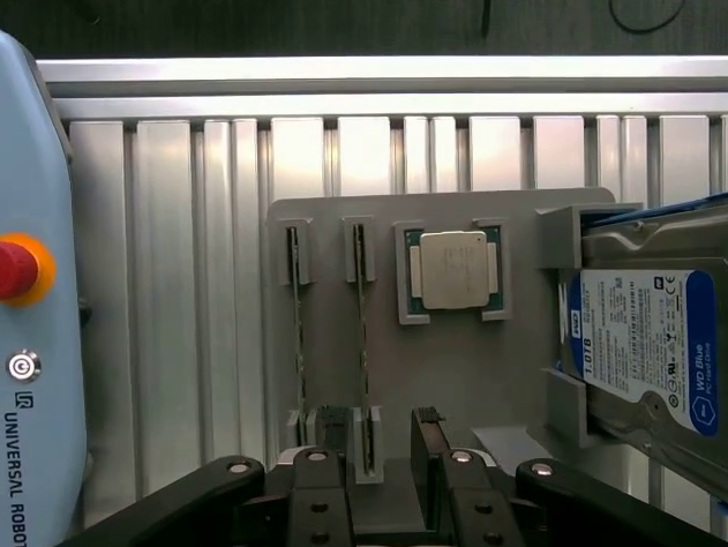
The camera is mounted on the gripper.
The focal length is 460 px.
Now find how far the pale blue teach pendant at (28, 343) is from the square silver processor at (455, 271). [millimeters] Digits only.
230
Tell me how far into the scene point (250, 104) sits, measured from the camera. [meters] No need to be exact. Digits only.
0.27
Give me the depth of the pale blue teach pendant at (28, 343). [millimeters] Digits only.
233
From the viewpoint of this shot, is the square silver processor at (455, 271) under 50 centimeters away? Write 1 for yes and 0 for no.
1
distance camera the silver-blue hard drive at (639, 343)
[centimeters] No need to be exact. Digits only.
19
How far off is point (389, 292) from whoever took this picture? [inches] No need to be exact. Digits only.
10
